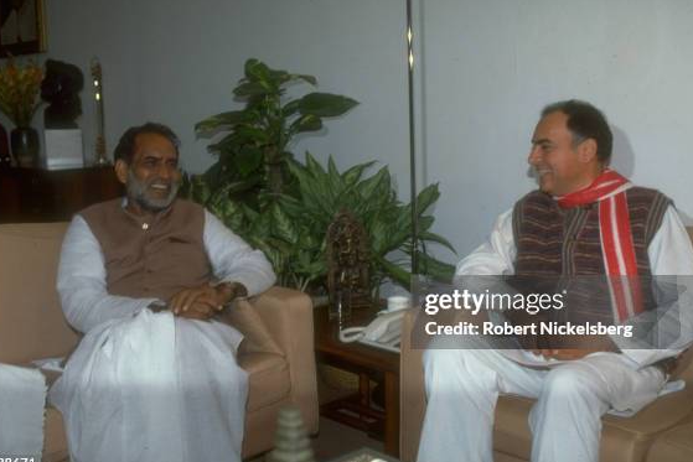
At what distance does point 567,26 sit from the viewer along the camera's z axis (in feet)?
7.42

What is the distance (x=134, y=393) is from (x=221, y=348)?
24 centimetres

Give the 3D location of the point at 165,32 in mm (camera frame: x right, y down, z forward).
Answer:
(-735, -806, 3129)

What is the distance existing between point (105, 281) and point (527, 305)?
3.58 feet

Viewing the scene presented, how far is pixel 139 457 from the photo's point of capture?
1.80 meters

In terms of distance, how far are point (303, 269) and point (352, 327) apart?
0.32 m

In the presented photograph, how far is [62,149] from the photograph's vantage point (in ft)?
11.0

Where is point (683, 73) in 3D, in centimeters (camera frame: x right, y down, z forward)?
(89, -42, 204)

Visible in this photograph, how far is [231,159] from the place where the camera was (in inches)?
112

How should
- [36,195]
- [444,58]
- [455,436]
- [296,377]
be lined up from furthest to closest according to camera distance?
1. [36,195]
2. [444,58]
3. [296,377]
4. [455,436]

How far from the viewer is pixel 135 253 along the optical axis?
2.08m

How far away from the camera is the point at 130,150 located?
7.02ft

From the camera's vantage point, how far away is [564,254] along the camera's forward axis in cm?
188

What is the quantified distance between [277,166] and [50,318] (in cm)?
105

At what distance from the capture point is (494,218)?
2.52 metres

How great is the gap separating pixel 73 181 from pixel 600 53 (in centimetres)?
210

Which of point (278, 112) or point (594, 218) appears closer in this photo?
point (594, 218)

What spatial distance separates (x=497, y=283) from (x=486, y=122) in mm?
695

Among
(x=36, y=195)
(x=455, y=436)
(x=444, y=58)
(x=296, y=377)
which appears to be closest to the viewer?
(x=455, y=436)

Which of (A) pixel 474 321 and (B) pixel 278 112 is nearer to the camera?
(A) pixel 474 321

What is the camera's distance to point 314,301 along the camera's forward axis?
8.16ft

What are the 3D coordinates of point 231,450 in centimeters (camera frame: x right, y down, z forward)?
(-29, 55, 192)

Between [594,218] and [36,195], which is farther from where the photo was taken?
[36,195]
